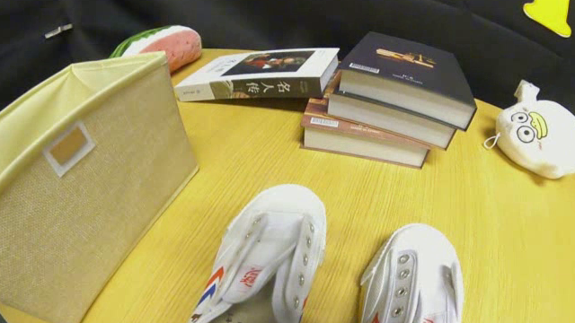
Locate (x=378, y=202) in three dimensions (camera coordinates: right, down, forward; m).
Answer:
(0.106, 0.051, 0.327)

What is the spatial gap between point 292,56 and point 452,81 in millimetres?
286

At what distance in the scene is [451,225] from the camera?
30.1 cm

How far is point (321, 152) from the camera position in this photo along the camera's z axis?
39.7 centimetres

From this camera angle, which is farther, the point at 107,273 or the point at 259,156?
the point at 259,156

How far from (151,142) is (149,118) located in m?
0.029

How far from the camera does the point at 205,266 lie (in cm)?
26.1

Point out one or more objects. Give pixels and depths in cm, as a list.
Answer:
- storage box (67, 192): 18.9 cm

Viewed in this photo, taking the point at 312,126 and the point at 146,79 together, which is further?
the point at 312,126

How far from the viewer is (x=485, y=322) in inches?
7.87

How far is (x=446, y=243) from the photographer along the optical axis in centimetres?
21.8

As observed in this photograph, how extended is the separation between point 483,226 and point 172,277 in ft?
1.198

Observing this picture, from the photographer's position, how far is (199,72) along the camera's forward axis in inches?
21.29

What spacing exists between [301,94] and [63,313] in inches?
17.30

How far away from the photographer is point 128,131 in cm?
24.0

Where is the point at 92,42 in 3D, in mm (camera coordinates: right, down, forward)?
(-707, -564, 840)

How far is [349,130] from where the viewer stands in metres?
0.372
